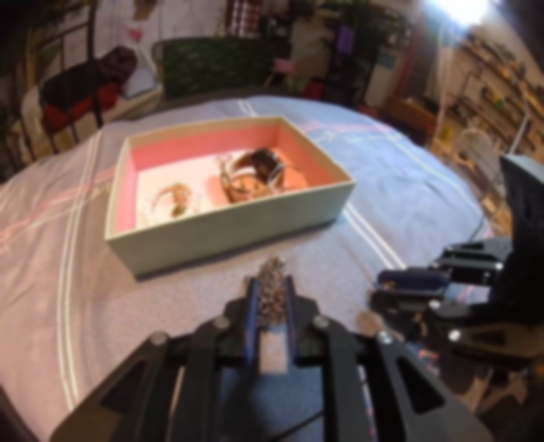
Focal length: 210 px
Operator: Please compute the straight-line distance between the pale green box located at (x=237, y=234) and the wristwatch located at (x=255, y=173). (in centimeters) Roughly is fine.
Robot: roughly 11 cm
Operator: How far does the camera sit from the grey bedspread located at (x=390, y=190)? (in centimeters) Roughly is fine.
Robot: roughly 26 cm
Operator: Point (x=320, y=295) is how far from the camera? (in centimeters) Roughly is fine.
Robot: roughly 15 cm
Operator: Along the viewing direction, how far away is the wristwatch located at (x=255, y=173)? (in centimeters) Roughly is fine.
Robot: roughly 24 cm
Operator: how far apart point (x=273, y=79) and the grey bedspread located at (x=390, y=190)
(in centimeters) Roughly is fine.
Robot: roughly 298 cm
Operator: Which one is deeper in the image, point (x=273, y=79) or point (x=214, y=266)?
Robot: point (x=273, y=79)
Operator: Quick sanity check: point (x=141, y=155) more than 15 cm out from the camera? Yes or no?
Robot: yes
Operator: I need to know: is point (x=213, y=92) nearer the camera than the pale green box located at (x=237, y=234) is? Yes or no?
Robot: no
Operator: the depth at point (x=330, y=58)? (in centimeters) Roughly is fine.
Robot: roughly 129 cm
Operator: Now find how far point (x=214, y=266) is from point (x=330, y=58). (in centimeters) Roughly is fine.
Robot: roughly 194 cm
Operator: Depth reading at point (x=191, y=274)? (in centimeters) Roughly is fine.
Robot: roughly 14 cm
